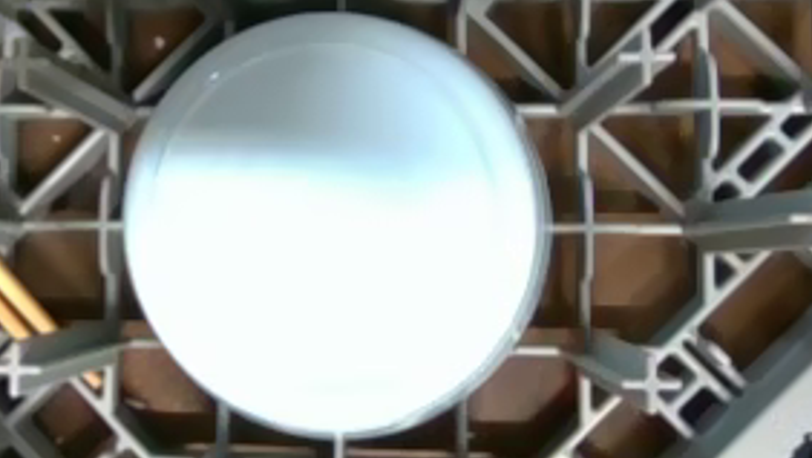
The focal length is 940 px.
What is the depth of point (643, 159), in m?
0.297
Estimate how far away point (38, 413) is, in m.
0.312
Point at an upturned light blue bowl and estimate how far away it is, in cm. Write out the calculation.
Pixel: (338, 223)
Edge pixels: (336, 12), (336, 436)
Size in the image = 436 - 12 = 424 px
True size ≈ 10.2 cm
Distance from the camera = focal length × true size / size in the image = 940 × 10.2 / 424 = 22.6 cm
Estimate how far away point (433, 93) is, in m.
0.220
